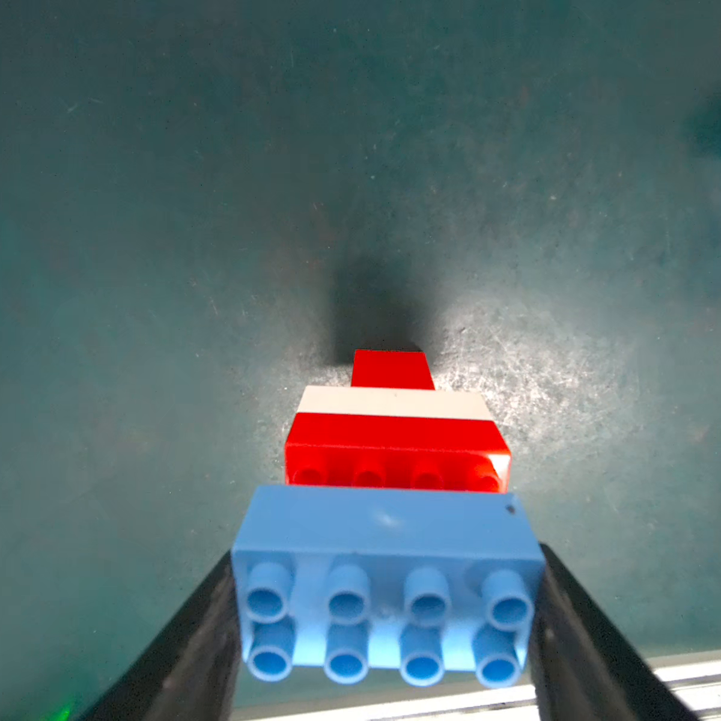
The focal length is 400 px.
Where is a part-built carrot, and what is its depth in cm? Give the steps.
Location: (395, 438)
Edge pixels: (295, 417), (495, 423)
Size in the image = √((495 - 295)² + (423 - 417)²) = 200 px
True size ≈ 5.4 cm
Depth = focal length · true size / size in the image = 400 · 5.4 / 200 = 10.8 cm
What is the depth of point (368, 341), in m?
0.180
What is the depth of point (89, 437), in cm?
19.4
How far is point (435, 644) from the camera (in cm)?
7.8
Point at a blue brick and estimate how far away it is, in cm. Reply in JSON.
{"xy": [383, 530], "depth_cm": 7.8}
